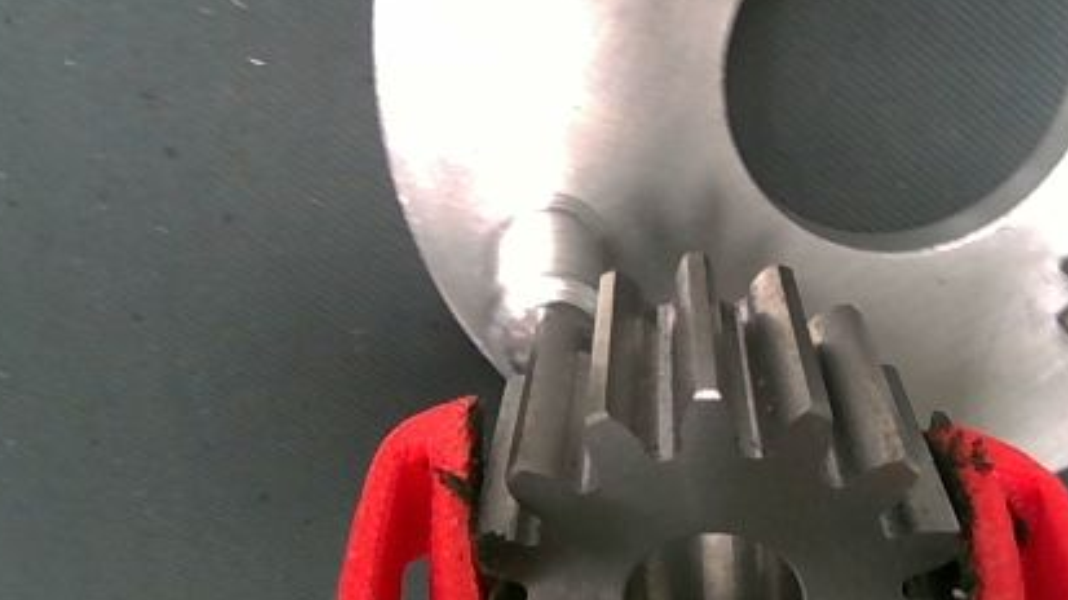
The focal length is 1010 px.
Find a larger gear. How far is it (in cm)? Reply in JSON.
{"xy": [717, 510], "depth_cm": 7.9}
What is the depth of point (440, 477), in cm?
8.1
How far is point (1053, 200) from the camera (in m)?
0.142
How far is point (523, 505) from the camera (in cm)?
8.0
